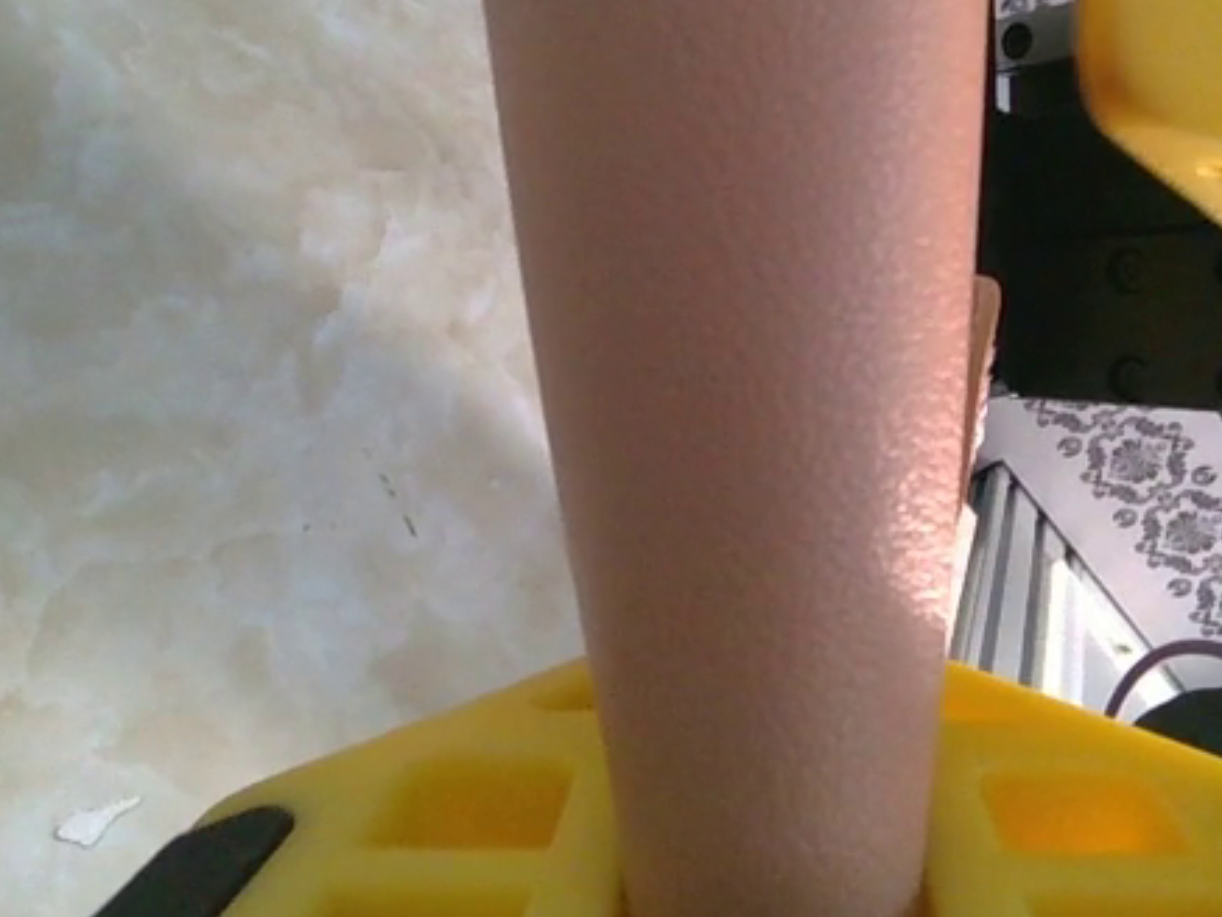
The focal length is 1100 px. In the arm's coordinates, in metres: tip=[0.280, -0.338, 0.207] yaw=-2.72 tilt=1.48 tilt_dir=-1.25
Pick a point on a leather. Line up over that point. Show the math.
Leather: at (736, 46)
Spot straight below the gripper: (779, 701)
Error right in the image ≈ -0.047 m
Error up in the image ≈ -0.010 m (as if seen from straight overhead; perspective puts the point's pixel above the landing spot)
Image right, in the arm's axes = (cos(yaw), sin(yaw)) = (cos(-2.72), sin(-2.72)) = (-0.912, -0.409)
Image up, in the arm's axes = (-sin(yaw), cos(yaw)) = (0.409, -0.912)
Move = error right × image right + error up × image up = -0.047 × (-0.912, -0.409) + (-0.010) × (0.409, -0.912) = (0.039, 0.028) m
Goal = tip + move = (0.280, -0.338) + (0.039, 0.028) = (0.319, -0.310) m
Length of the move = √(0.039² + 0.028²) = 0.048 m
Lined up before moving (within 0.02 m)? 0.048 ≥ 0.02, so no
